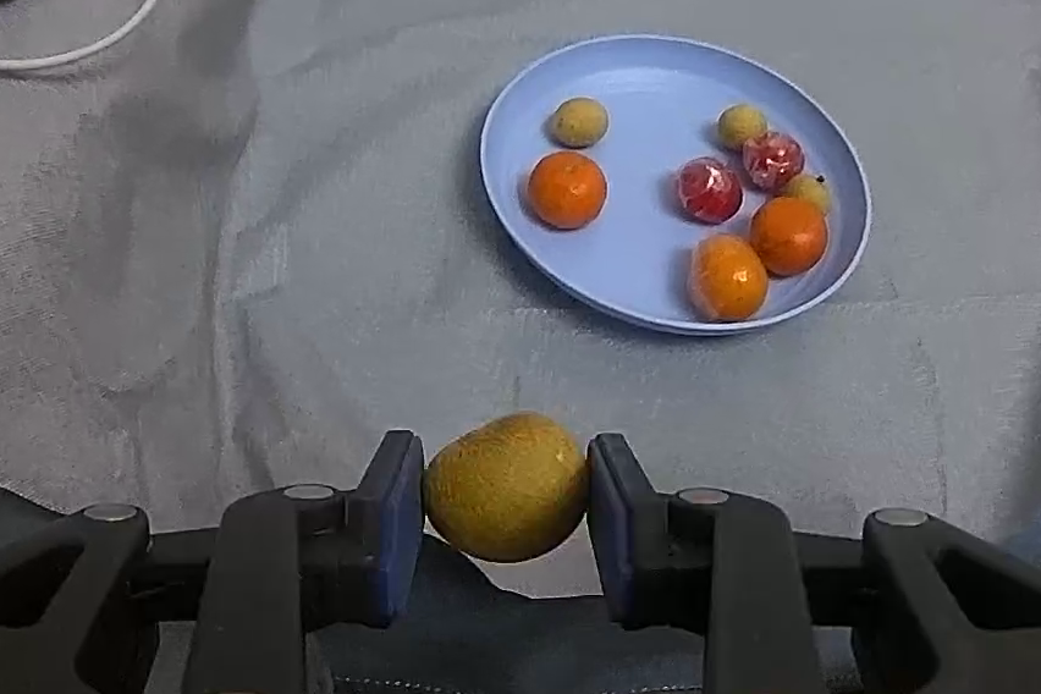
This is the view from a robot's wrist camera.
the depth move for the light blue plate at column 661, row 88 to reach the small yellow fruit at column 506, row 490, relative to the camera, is closer
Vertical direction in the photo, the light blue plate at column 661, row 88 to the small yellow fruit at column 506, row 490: down.
